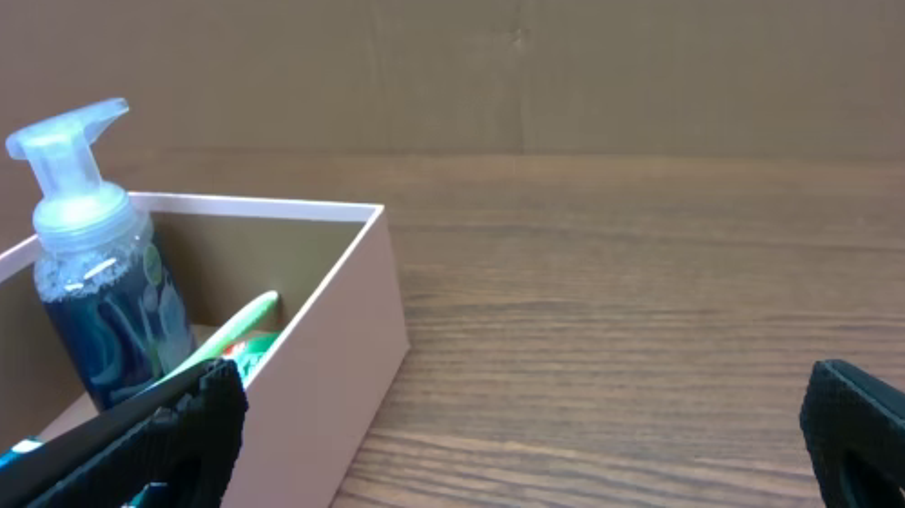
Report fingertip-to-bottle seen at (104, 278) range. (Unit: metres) roughly 0.285m
